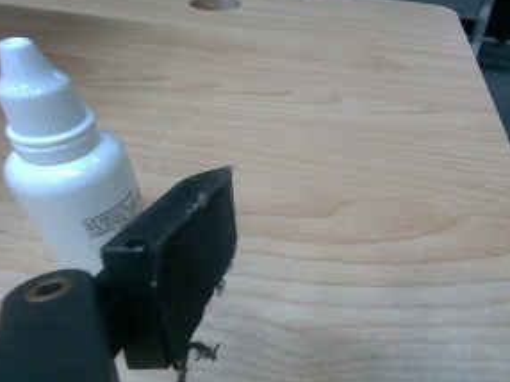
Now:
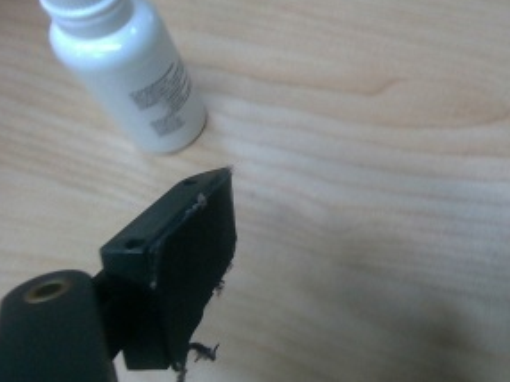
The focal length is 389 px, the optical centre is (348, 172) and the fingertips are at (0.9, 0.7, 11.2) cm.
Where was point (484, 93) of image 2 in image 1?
[427, 207]
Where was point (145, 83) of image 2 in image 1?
[100, 209]
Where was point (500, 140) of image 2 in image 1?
[451, 246]
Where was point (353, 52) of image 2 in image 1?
[304, 182]
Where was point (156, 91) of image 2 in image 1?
[111, 218]
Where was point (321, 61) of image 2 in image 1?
[274, 191]
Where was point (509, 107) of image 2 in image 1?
[452, 217]
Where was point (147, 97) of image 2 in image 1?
[101, 224]
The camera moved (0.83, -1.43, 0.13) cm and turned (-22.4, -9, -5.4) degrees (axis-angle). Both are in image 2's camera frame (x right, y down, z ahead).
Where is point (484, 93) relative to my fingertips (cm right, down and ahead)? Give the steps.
In image 1: (427, 207)
Lens distortion: small
Corrected for the turn = (427, 207) rotated by (22.4, 9, 5.4) degrees = (502, 60)
Shift in y = 60 - 93 = -33 px
Pixels from centre = 60 - 172 = -112 px
Depth = (focal length * move down - pixels from centre * move ahead) / shift = (389 * (-1.43) - (-112) * 0.13) / (-33) = (-556.27 - (-14.56)) / (-33) = -541.71 / (-33) = 16.4 cm
Right of the camera = (x - centre x) * depth / focal length = (484 - 348) * 16.4 / 389 = 5.7 cm
Down from the camera = (y - centre y) * depth / focal length = (93 - 172) * 16.4 / 389 = -3.3 cm
Offset = (right, down, depth) - fingertips = (5.7, -3.3, 16.4) - (0.9, 0.7, 11.2) = (4.8, -4.0, 5.2) cm
Between the fingers? no
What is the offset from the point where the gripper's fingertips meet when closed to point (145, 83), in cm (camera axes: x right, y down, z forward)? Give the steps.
In image 1: (100, 209)
Lens distortion: small
Corrected for the turn = (100, 209) rotated by (22.4, 9, 5.4) degrees = (174, 36)
Shift in y = 36 - 83 = -47 px
Pixels from centre = 36 - 172 = -136 px
Depth = (focal length * move down - pixels from centre * move ahead) / shift = (389 * (-1.43) - (-136) * 0.13) / (-47) = (-556.27 - (-17.68)) / (-47) = -538.59 / (-47) = 11.5 cm
Right of the camera = (x - centre x) * depth / focal length = (145 - 348) * 11.5 / 389 = -6.0 cm
Down from the camera = (y - centre y) * depth / focal length = (83 - 172) * 11.5 / 389 = -2.6 cm
Offset = (right, down, depth) - fingertips = (-6.0, -2.6, 11.5) - (0.9, 0.7, 11.2) = (-6.9, -3.3, 0.3) cm
Between the fingers? no
